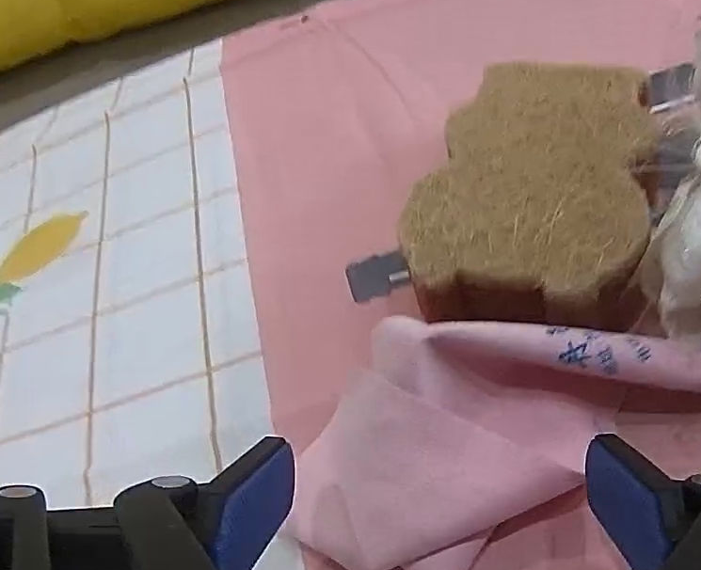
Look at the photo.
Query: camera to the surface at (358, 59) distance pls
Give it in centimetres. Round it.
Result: About 34 centimetres.
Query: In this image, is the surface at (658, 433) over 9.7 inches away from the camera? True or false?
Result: False.
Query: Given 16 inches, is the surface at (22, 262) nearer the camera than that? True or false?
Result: True.
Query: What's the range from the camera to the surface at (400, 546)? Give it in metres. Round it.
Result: About 0.17 metres.
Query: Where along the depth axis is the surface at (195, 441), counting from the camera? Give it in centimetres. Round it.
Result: About 22 centimetres.
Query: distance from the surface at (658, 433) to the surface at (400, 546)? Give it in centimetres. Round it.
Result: About 8 centimetres.
